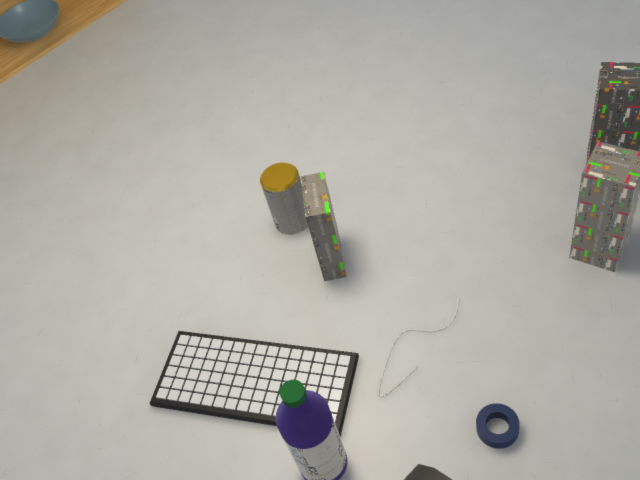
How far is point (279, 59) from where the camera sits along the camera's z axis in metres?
1.610

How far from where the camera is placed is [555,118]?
53.24 inches

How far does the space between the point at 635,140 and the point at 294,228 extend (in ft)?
1.881

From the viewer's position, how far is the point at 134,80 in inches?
65.16

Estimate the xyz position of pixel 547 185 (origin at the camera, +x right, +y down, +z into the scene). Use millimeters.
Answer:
(393, -94, 1256)

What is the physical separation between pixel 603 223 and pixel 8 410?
96.1 cm

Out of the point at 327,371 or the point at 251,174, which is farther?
the point at 251,174

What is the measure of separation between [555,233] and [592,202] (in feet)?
0.522

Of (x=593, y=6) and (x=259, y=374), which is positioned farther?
(x=593, y=6)

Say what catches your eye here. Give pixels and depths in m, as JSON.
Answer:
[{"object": "bottle", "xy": [310, 433], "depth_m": 0.876}, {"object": "can", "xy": [284, 197], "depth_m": 1.207}]

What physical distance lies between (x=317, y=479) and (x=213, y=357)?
267mm

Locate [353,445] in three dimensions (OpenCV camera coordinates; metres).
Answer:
(0.047, 0.289, 1.025)

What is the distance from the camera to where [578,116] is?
52.96 inches

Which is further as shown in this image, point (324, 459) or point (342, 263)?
point (342, 263)

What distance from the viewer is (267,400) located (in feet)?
3.520

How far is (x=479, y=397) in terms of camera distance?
3.401 feet

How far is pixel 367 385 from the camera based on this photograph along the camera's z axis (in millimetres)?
1079

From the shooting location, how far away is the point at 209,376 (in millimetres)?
1116
